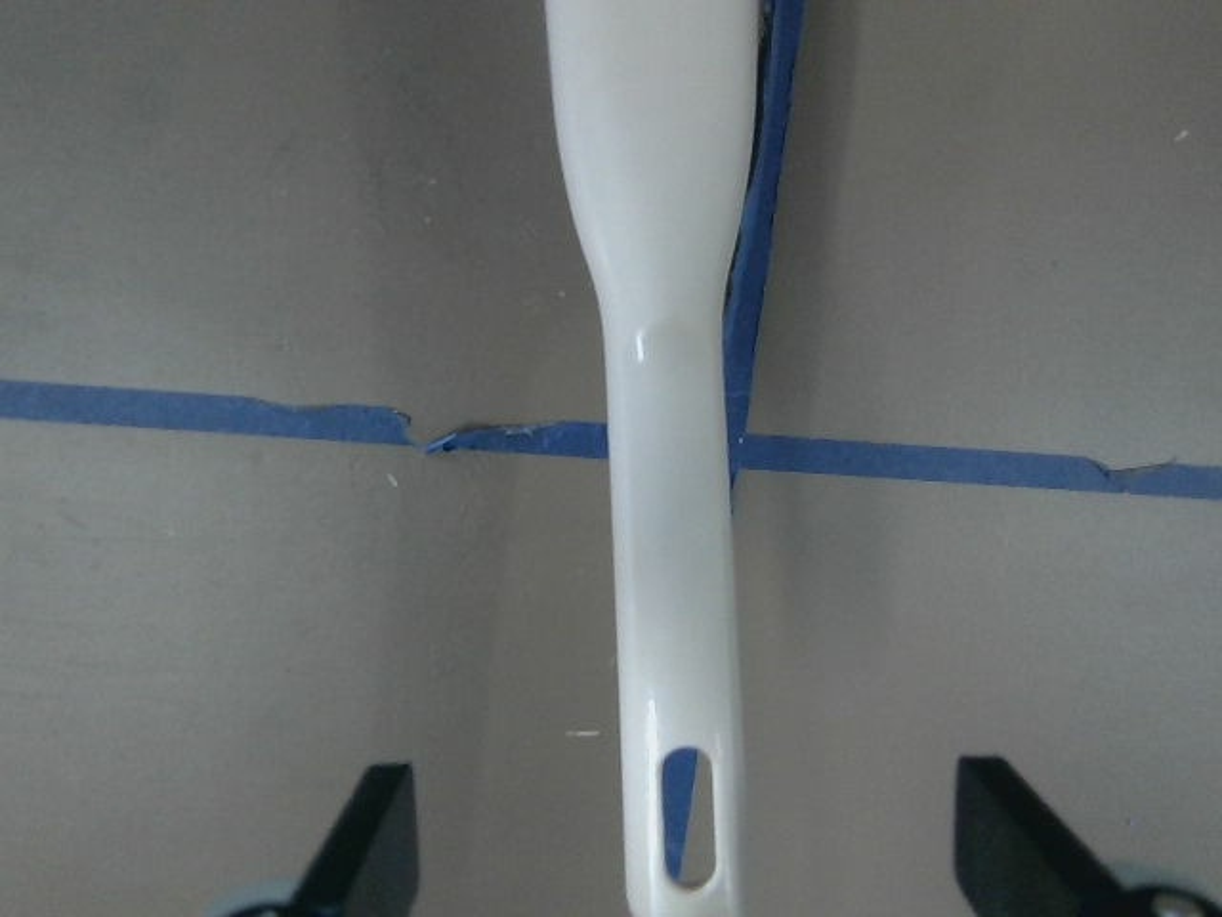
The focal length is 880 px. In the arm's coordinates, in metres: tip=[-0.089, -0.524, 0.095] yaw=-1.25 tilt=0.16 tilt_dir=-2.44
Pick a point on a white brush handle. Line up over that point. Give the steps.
White brush handle: at (652, 75)
Where the gripper would land: (676, 760)
Gap right in the image ≈ -0.002 m
Gap up in the image ≈ 0.124 m
Image right, in the arm's axes = (cos(yaw), sin(yaw)) = (cos(-1.25), sin(-1.25)) = (0.315, -0.949)
Image up, in the arm's axes = (-sin(yaw), cos(yaw)) = (0.949, 0.315)
Move = gap right · image right + gap up · image up = -0.002 · (0.315, -0.949) + 0.124 · (0.949, 0.315) = (0.117, 0.041) m
Target = tip + move = (-0.089, -0.524) + (0.117, 0.041) = (0.028, -0.483) m
Length of the move = √(0.117² + 0.041²) = 0.124 m
Lined up to begin with (within 0.02 m)? 0.124 ≥ 0.02, so no
